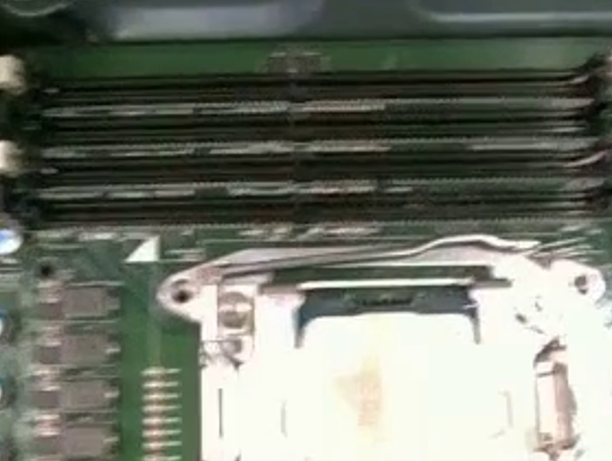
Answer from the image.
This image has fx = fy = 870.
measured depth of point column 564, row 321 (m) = 0.207
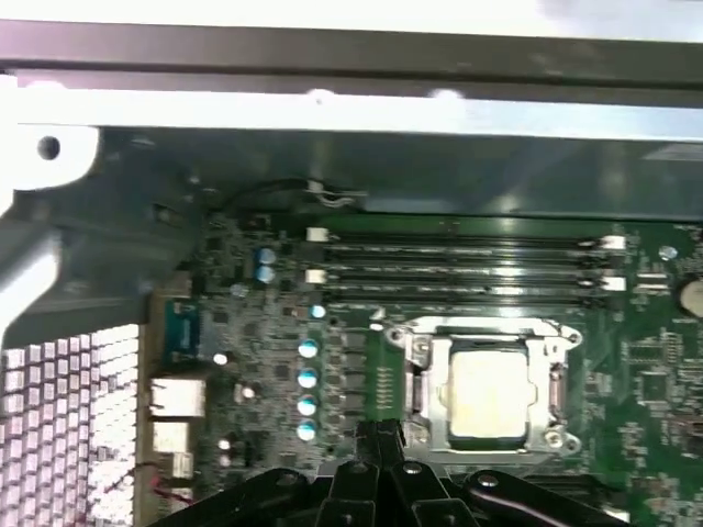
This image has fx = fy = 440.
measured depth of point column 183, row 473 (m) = 0.210
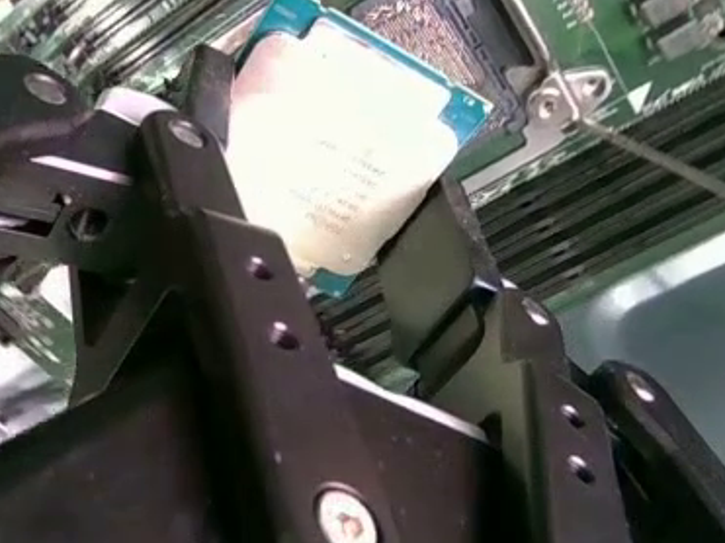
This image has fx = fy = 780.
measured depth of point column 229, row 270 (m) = 0.086
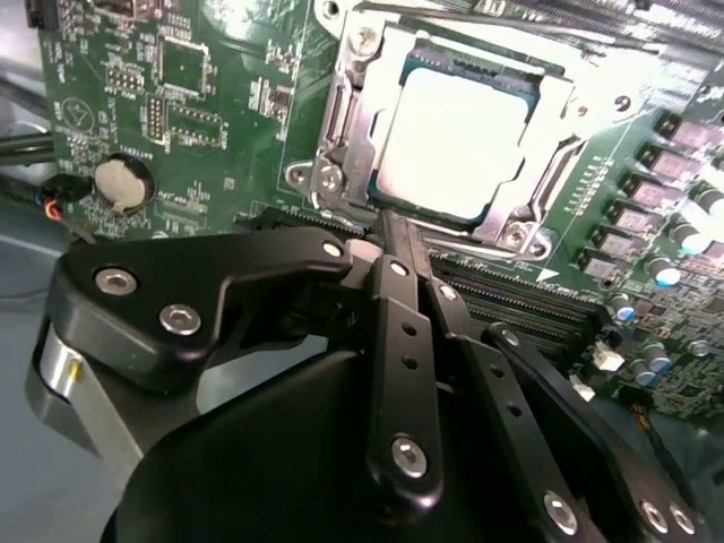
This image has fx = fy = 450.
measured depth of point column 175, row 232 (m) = 0.189
